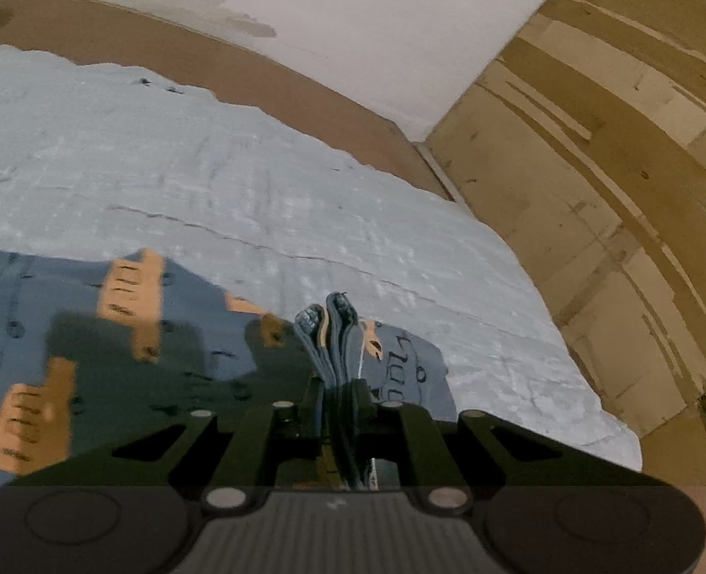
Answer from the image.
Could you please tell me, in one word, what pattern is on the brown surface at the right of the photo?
Stripes
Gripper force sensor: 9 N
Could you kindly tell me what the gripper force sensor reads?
9 N
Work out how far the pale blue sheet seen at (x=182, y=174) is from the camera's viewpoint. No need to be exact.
The camera is 347 mm from the pale blue sheet seen at (x=182, y=174).
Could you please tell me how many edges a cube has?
Twelve edges
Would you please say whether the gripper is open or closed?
The gripper is closed, pinching some fabric.
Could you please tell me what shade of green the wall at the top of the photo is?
It's not green; it's white.
